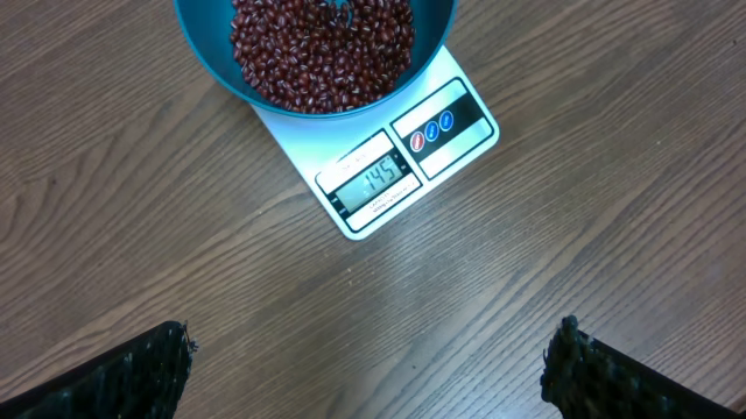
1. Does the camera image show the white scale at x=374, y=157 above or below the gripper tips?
Above.
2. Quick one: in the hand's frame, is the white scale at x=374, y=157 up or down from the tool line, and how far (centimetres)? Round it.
2 cm down.
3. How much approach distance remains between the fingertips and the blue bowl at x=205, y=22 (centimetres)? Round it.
20 cm.
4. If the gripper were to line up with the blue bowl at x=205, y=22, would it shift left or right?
Left.
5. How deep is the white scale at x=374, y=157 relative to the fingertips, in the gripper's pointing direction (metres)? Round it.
0.22 m.
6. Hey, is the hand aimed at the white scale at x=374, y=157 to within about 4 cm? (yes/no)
Yes.
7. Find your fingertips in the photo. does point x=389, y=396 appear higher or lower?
Lower.
